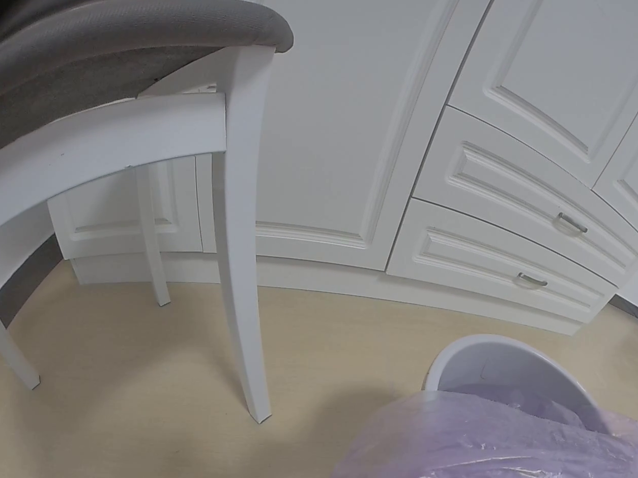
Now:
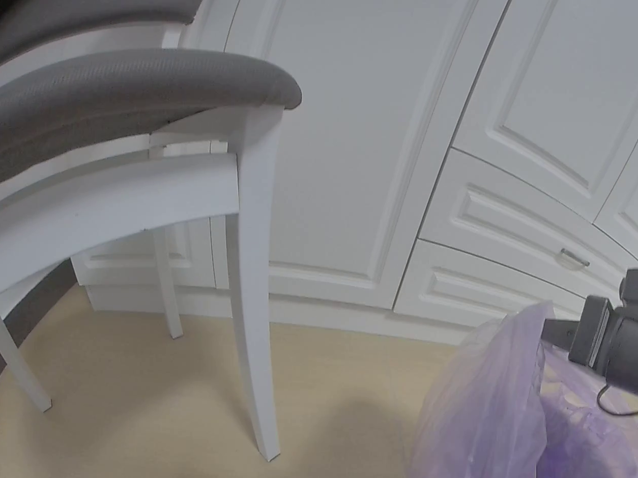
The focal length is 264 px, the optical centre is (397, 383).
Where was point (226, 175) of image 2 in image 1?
[213, 114]
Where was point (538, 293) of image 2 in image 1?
[534, 258]
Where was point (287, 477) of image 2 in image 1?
[278, 439]
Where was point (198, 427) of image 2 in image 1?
[187, 392]
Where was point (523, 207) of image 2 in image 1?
[520, 168]
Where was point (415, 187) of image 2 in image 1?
[409, 144]
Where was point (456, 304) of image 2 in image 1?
[450, 266]
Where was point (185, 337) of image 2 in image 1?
[173, 304]
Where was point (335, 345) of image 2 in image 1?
[326, 307]
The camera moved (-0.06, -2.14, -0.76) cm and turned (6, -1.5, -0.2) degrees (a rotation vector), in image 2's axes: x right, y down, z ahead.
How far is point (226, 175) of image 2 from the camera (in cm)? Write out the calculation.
Match in image 1: (213, 114)
Lens distortion: too large to triangulate
Estimated depth ≈ 11.5 cm
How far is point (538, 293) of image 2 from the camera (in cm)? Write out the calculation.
Match in image 1: (534, 258)
Lens distortion: too large to triangulate
Estimated depth ≈ 62.4 cm
